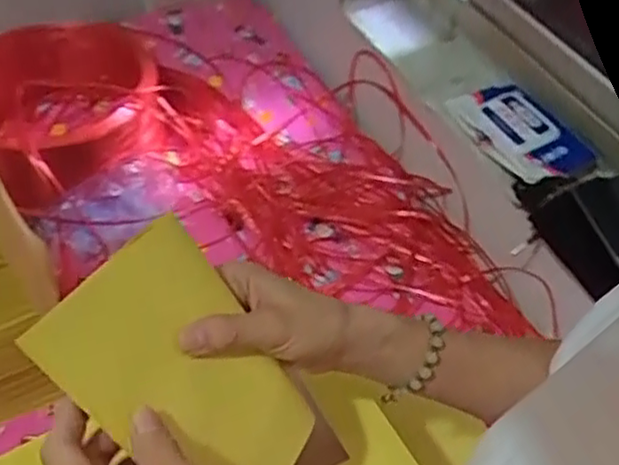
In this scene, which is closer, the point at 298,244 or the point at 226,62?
the point at 298,244

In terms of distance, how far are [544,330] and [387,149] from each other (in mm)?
316

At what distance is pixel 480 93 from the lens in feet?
2.609

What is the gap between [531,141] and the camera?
0.727 m

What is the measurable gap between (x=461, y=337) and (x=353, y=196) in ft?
1.394

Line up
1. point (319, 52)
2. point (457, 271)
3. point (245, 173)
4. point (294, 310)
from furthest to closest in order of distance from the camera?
point (319, 52) → point (245, 173) → point (457, 271) → point (294, 310)

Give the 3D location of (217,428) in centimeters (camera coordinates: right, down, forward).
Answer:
(-6.1, 13.1, 44.1)

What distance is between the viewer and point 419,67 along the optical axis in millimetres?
830

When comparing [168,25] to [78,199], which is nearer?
[78,199]

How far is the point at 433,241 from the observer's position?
0.816 metres

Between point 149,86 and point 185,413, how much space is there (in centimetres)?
51.1

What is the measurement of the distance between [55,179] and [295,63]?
408 millimetres

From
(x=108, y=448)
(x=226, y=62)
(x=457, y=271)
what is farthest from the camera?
(x=226, y=62)

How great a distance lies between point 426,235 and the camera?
2.693ft

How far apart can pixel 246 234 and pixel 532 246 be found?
34.3 cm

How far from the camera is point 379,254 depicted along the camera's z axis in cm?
81.3

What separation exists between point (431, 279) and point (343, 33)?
20.30 inches

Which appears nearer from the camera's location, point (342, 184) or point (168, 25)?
point (342, 184)

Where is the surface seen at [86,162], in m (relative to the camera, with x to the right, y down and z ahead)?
(-0.273, -0.085, 0.807)

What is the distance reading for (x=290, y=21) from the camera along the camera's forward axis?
3.381 feet

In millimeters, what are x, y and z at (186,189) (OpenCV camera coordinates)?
(-166, -58, 891)

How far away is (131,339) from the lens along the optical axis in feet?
1.228

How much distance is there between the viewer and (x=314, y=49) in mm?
1090
